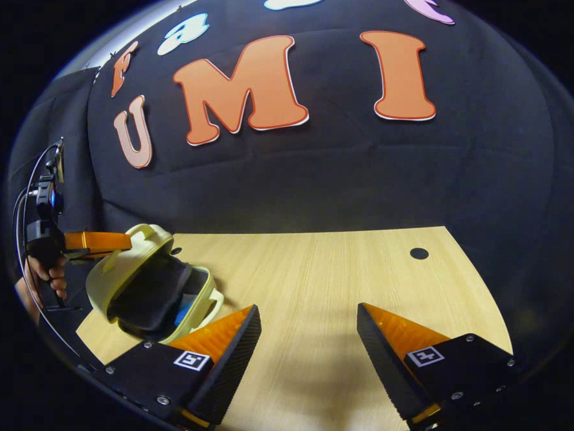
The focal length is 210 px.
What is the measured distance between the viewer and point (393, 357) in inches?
2.59

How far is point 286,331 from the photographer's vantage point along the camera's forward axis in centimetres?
35.1

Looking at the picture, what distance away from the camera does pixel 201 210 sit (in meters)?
0.693

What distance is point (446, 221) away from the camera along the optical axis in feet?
1.661

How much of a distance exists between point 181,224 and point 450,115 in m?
0.991

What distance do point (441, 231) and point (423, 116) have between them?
1.351ft

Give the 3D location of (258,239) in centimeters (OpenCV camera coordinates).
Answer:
(-9.7, 9.0, 68.5)

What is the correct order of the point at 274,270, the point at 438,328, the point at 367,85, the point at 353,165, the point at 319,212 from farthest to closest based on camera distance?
the point at 319,212 > the point at 274,270 > the point at 353,165 > the point at 367,85 > the point at 438,328

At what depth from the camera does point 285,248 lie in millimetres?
616

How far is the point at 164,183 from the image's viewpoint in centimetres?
64.9

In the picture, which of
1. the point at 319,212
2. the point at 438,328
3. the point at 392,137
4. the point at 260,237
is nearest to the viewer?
the point at 438,328

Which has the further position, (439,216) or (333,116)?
(439,216)

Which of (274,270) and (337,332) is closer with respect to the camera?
(337,332)

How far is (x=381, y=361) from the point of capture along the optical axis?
0.248 feet

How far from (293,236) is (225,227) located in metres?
0.253

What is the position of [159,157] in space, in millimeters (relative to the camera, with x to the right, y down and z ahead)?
(-441, -226, 583)

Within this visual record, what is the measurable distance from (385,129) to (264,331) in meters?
0.568

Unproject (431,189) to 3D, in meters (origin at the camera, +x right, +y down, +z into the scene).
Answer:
(0.393, -0.086, 0.459)

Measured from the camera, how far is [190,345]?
8.3 centimetres

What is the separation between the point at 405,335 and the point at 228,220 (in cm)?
67.6

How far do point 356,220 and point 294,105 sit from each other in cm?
40.1

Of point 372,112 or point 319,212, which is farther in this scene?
point 319,212

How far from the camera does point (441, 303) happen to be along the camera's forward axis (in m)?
0.308
